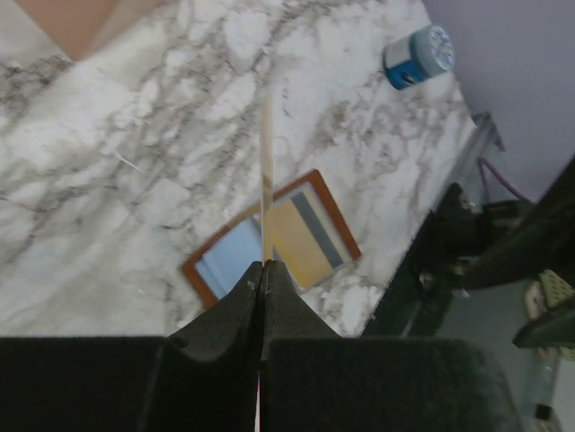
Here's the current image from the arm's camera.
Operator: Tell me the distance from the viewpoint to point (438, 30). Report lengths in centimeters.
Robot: roughly 50.9cm
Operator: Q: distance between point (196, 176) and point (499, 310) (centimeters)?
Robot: roughly 62.8cm
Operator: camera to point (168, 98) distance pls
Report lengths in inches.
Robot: roughly 12.7in
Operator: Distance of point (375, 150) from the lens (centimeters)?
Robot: roughly 50.5cm
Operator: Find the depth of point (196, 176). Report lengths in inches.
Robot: roughly 13.0in
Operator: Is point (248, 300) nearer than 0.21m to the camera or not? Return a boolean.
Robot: true
